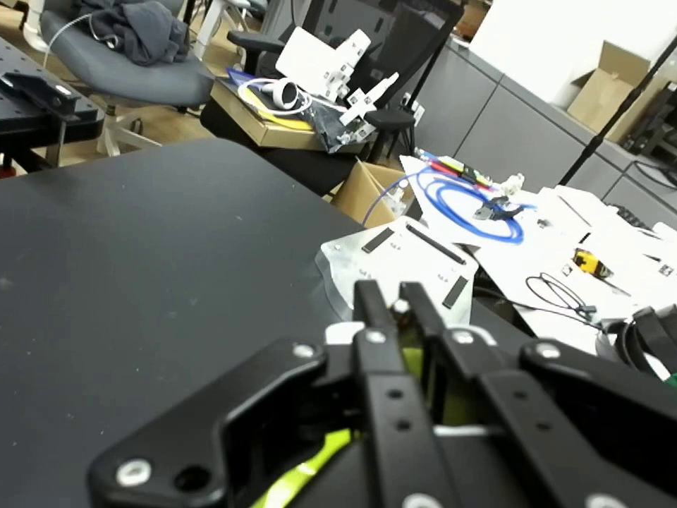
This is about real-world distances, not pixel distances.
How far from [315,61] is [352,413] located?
5.666 ft

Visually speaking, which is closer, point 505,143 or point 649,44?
point 649,44

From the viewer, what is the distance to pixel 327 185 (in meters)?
1.631

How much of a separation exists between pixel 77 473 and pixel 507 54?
285.3 cm

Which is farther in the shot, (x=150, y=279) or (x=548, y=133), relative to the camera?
(x=548, y=133)

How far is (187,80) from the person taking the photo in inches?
65.38

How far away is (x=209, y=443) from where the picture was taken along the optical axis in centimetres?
8.9

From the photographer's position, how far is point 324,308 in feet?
1.720

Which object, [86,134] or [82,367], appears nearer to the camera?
[82,367]

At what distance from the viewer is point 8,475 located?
0.275 m

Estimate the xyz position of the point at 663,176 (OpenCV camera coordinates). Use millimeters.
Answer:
(1200, -286, 2022)

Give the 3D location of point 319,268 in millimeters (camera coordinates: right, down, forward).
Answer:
(-21, 16, 576)

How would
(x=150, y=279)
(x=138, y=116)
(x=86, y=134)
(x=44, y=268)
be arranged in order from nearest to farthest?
(x=44, y=268) → (x=150, y=279) → (x=86, y=134) → (x=138, y=116)

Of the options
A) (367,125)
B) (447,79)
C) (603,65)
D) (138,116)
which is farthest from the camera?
(447,79)

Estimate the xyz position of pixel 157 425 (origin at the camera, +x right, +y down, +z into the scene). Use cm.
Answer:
(-3.3, 3.2, 9.2)

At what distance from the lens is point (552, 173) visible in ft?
7.649

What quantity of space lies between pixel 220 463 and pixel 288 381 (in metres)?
0.026

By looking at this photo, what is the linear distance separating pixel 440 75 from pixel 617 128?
110.8cm

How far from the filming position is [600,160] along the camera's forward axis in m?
2.149

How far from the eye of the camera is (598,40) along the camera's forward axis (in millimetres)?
2326

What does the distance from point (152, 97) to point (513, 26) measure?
1.953 meters

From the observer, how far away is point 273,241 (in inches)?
22.99

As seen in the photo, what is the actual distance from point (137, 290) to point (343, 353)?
13.64 inches
